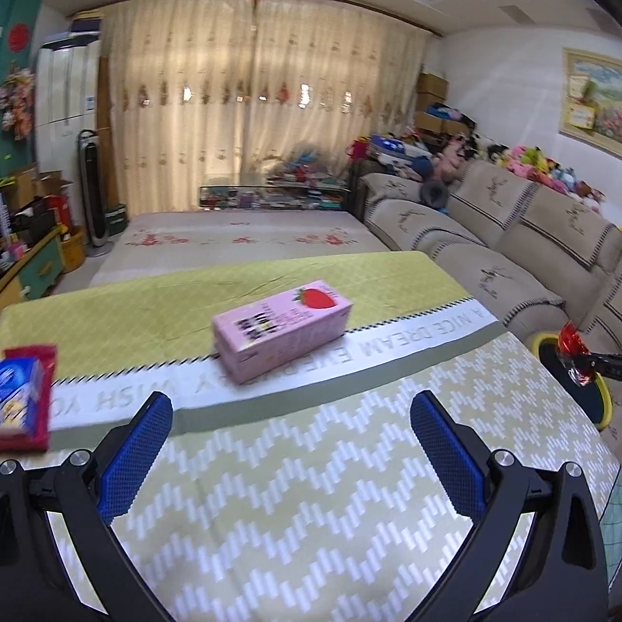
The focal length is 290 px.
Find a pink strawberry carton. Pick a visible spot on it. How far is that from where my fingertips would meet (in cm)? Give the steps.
Where the fingertips would meet: at (287, 392), depth ≈ 13.1 cm
Pink strawberry carton: at (281, 330), depth ≈ 23.4 cm
Forward = object depth - fingertip depth = 23.4 - 13.1 = 10.3 cm
Right of the fingertips ≈ -0.5 cm
Down from the fingertips ≈ -2.3 cm
Total distance = √(forward² + right² + down²) = √(10.3² + (-0.5)² + (-2.3)²) = 10.6 cm
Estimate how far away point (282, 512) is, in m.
0.153
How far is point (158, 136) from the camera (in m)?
2.016
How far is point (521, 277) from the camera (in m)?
1.045
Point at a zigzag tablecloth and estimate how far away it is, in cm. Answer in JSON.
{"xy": [291, 503], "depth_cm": 15.8}
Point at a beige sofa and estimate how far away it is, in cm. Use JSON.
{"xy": [506, 239], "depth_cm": 140.2}
